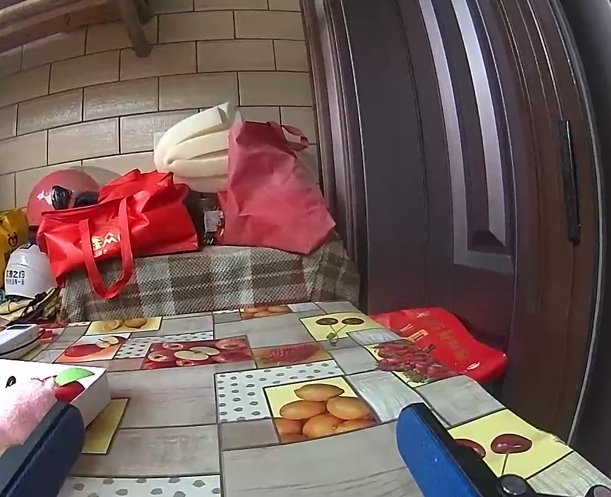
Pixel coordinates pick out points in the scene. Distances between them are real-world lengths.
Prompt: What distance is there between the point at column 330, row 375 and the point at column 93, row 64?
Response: Roughly 1288 millimetres

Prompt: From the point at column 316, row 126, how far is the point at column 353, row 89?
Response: Roughly 290 millimetres

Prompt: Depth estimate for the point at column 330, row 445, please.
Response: Roughly 296 millimetres

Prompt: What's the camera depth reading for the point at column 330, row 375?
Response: Roughly 445 millimetres

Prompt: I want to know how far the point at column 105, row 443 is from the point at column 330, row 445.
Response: Roughly 211 millimetres

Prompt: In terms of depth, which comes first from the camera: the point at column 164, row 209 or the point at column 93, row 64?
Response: The point at column 164, row 209

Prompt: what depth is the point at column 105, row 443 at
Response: Roughly 279 millimetres

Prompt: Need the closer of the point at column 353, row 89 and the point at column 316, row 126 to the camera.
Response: The point at column 353, row 89

